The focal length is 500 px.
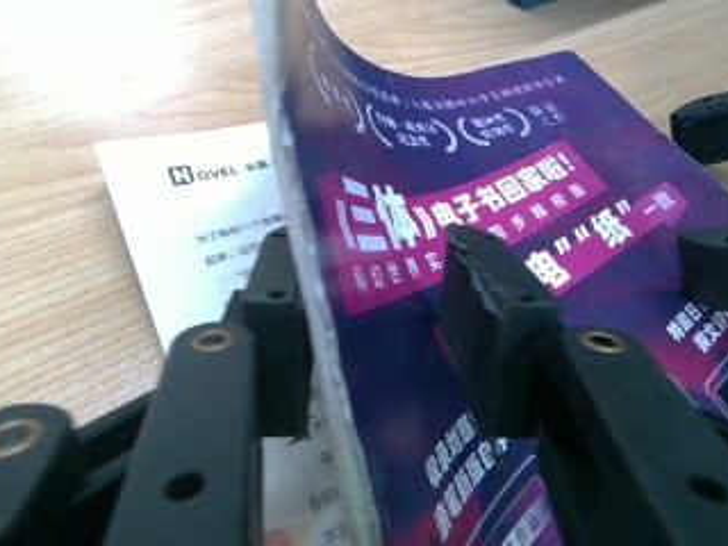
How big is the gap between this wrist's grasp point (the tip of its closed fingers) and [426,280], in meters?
0.018

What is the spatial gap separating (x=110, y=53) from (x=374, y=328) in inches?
5.77

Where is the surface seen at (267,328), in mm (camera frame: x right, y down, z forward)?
(-15, 9, 78)

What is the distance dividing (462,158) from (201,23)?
11.4cm

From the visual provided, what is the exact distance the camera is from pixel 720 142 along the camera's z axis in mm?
178

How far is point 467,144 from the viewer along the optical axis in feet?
0.529

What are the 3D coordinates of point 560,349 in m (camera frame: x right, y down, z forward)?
(0.028, 0.011, 0.072)

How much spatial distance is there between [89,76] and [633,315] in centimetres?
18.4

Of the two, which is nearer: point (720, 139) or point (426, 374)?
point (426, 374)

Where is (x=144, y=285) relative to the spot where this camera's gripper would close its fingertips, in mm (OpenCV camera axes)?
(-57, 8, 16)

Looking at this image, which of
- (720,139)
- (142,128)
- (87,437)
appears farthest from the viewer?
(720,139)

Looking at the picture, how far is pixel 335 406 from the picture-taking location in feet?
0.259

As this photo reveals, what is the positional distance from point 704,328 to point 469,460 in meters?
0.082

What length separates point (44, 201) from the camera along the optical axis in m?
0.133

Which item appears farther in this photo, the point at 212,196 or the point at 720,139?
the point at 720,139

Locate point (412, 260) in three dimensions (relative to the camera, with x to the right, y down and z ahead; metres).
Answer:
(0.012, -0.003, 0.118)

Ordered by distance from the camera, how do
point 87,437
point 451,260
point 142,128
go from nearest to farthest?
point 87,437 → point 451,260 → point 142,128

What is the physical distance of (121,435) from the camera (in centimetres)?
6.7

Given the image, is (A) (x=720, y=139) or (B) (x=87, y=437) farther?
(A) (x=720, y=139)

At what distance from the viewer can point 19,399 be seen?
10.5cm

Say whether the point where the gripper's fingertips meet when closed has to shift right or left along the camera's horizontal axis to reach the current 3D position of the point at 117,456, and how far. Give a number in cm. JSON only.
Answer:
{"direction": "left", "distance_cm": 3.4}

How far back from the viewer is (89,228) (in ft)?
0.429

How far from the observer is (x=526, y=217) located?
0.148 metres

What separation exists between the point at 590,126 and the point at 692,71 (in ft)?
0.300

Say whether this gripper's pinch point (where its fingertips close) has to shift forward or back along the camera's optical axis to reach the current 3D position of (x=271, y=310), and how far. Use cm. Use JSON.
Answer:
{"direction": "back", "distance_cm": 3.0}

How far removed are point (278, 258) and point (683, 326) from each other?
113mm

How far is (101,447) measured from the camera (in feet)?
0.212
